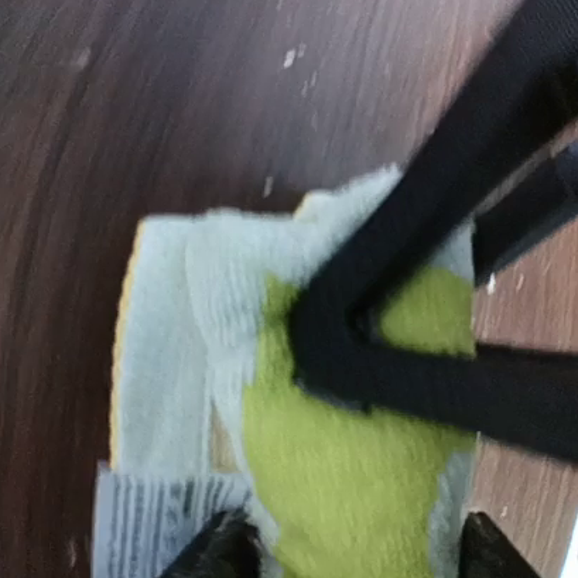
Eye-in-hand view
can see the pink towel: No
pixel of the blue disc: No blue disc visible
gripper line to the yellow towel seen at (346, 506), vertical (wrist cam): 2.4 cm up
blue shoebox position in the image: Blue shoebox not visible
